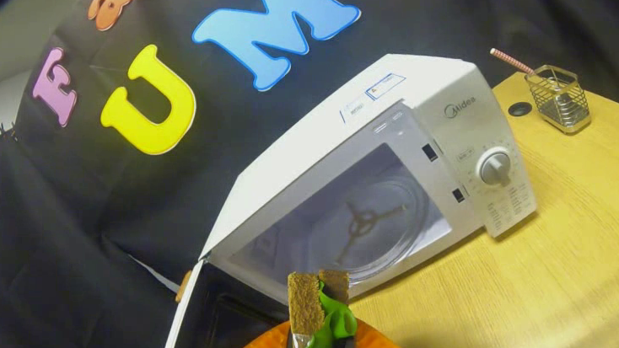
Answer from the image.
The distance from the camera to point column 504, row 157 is 224 millimetres.
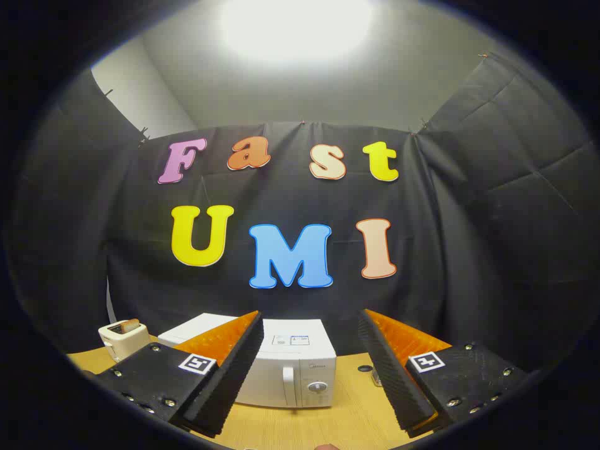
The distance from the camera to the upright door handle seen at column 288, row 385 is 281 millimetres.
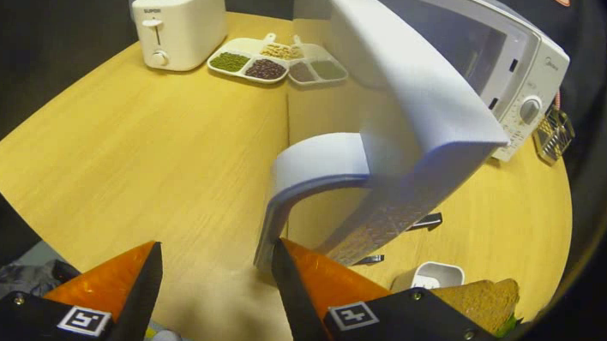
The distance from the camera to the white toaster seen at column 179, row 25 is 367 millimetres.
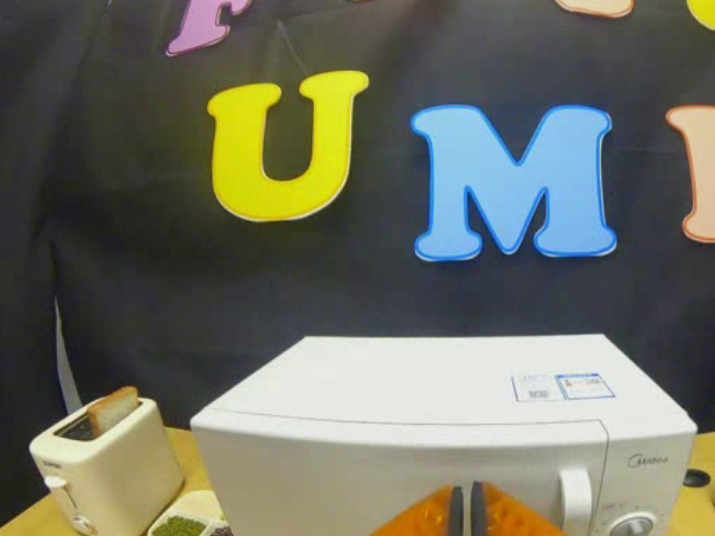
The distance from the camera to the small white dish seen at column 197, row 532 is 453 millimetres.
